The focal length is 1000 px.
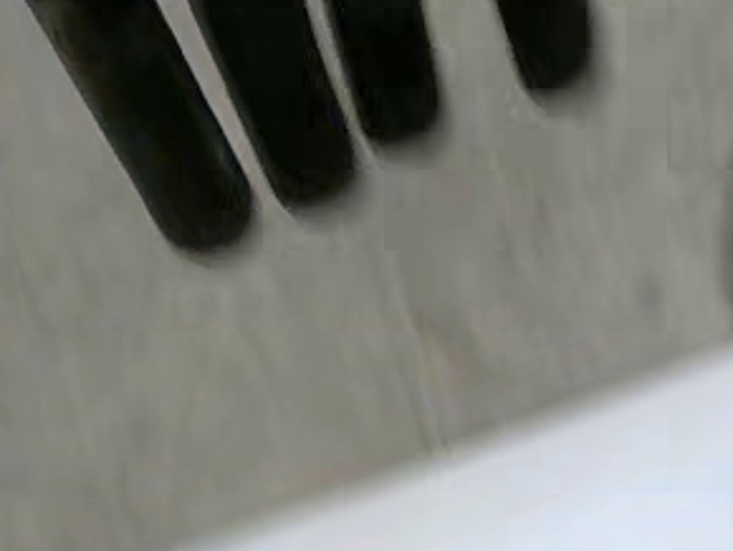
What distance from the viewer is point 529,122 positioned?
0.78m

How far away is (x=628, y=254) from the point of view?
81.3 cm

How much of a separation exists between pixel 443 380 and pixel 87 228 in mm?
285

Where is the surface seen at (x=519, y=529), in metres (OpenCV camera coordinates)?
(0.095, 0.157, 0.604)

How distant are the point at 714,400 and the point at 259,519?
0.36 metres

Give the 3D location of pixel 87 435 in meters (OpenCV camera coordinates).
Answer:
(-0.194, 0.114, 0.730)

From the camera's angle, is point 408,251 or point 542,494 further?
point 408,251

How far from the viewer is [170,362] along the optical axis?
2.422 ft

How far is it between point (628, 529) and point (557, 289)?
11.03 inches

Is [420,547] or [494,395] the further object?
[494,395]

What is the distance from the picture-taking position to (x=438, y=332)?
30.78 inches

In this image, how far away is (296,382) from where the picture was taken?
760 mm

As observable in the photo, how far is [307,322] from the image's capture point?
758mm

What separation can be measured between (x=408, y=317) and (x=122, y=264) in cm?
21.1

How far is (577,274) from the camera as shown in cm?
80.4

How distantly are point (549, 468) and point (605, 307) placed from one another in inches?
7.19

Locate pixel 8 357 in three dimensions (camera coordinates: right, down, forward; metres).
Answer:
(-0.241, 0.057, 0.714)

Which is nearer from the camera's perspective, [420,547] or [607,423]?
[420,547]

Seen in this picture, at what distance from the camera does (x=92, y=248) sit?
0.72 m

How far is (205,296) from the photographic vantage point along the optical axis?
740mm

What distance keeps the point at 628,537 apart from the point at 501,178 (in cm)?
32.9
